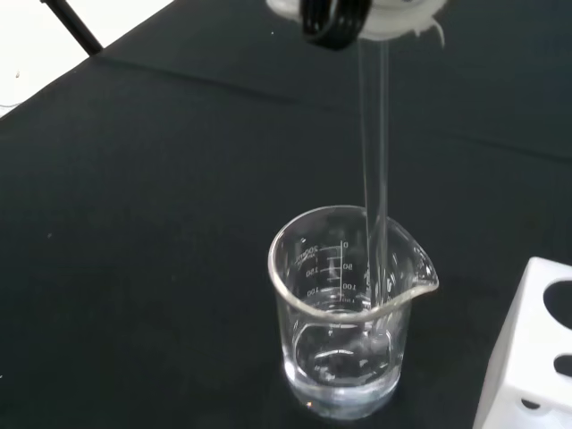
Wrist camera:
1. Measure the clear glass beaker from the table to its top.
The clear glass beaker stands 98 millimeters high.
